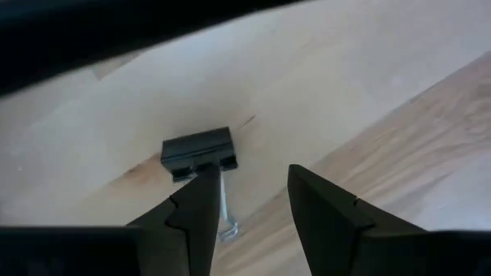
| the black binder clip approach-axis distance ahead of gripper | 1.3 cm. |
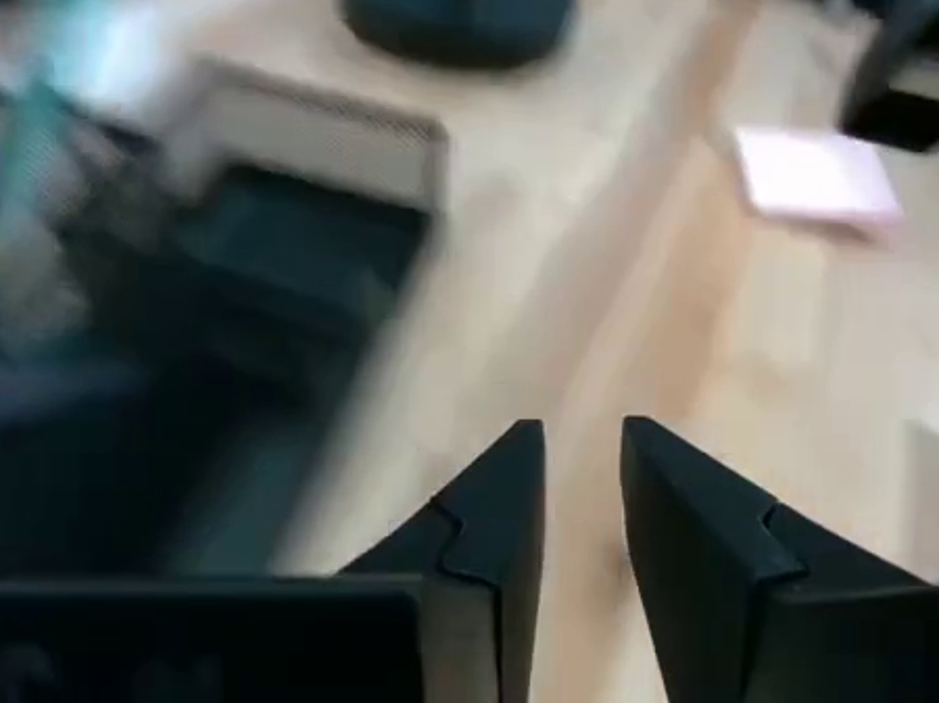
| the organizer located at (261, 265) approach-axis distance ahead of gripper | 16.6 cm. |
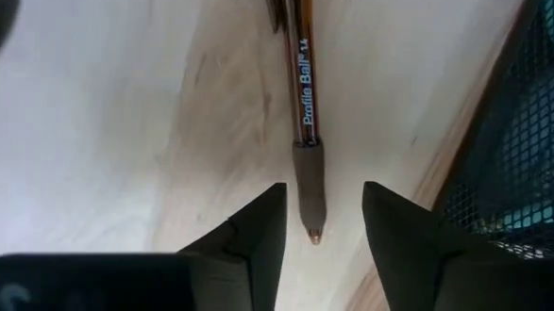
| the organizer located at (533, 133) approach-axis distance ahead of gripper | 1.6 cm. |
